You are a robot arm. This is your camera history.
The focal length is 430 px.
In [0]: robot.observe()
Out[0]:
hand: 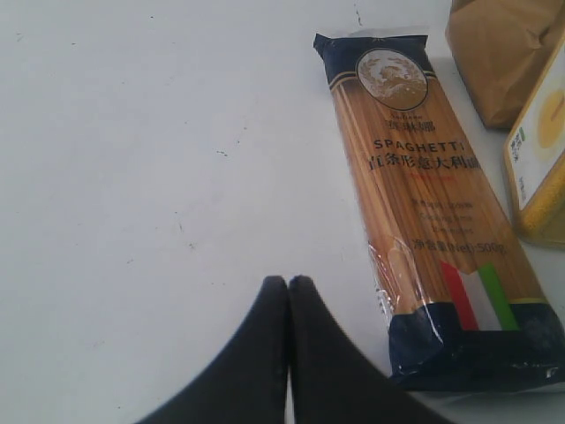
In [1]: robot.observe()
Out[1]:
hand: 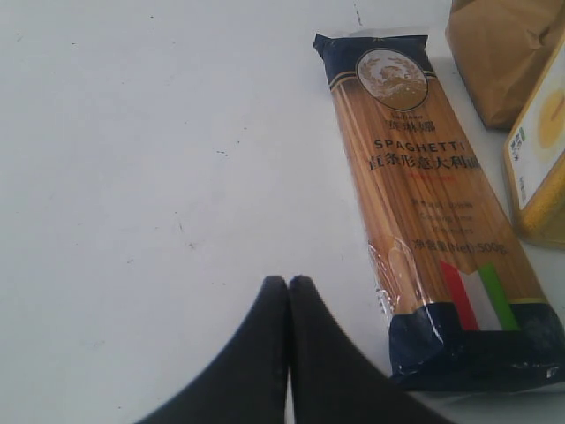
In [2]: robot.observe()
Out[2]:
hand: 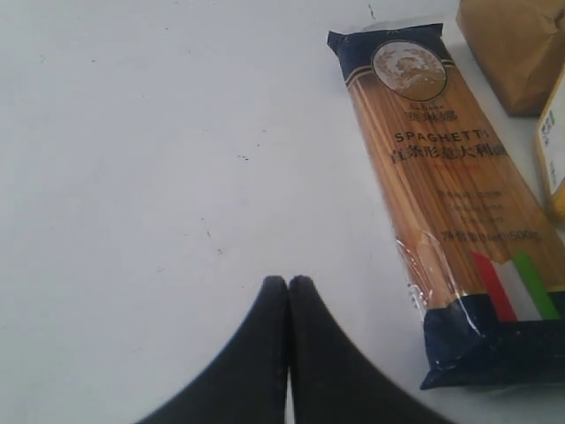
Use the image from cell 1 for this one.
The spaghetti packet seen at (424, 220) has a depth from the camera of 20.5 centimeters.
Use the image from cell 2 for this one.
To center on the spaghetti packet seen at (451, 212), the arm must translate right.
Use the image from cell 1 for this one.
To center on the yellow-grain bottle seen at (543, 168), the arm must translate right.
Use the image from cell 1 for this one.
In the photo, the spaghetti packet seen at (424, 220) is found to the right of the gripper.
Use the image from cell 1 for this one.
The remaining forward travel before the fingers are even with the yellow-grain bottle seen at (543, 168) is 11.8 centimeters.
